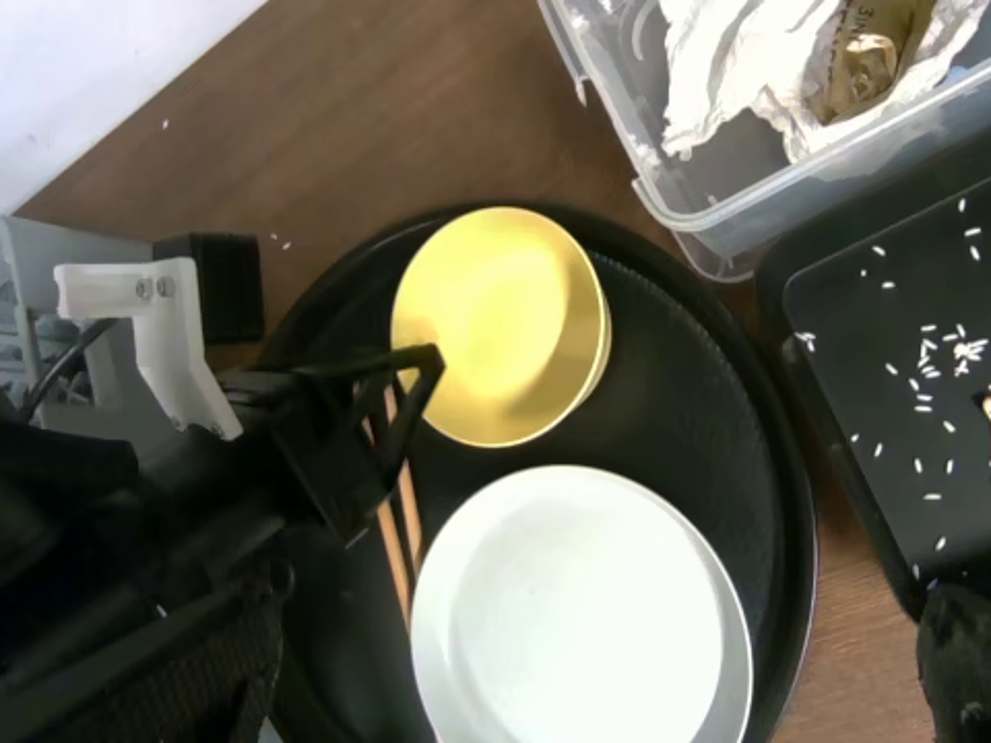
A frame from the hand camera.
side-to-side offset of the black tray located at (680, 426) from fingertips
Tell me briefly. -> 4.2 cm right.
Check whether the beige plate located at (498, 300) lies right of the TCP. -> no
How far does the camera sit from the beige plate located at (498, 300)? Tell me briefly. -> 38.3 cm or so.
how far forward along the tool axis is the black tray located at (680, 426) relative to the finger tips
Tell me briefly. -> Around 23.2 cm forward.
